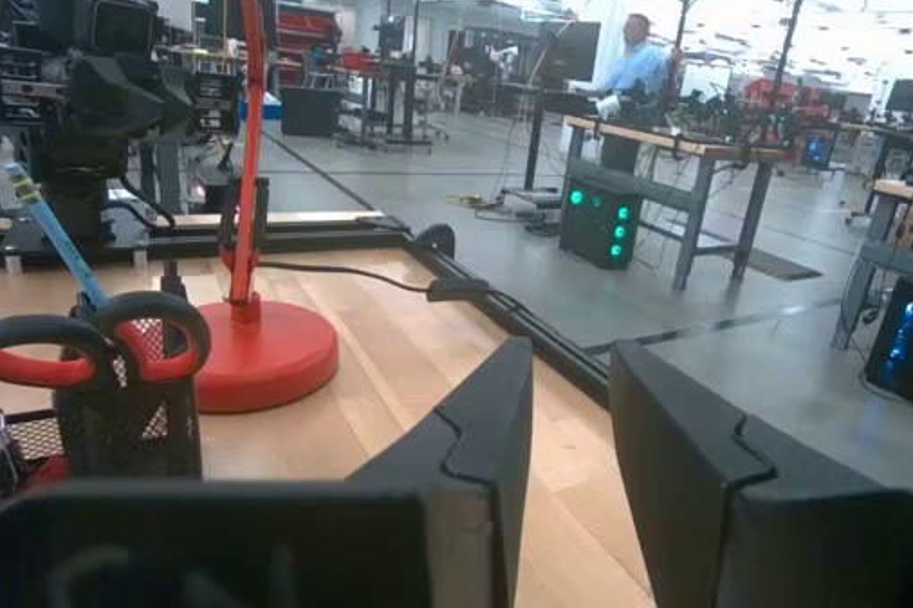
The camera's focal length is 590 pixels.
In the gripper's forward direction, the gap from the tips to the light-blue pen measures 17.7 centimeters.
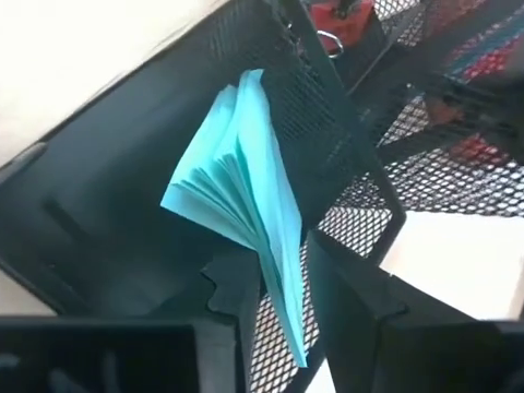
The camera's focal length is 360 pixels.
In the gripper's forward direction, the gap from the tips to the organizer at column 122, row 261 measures 1.3 centimeters.
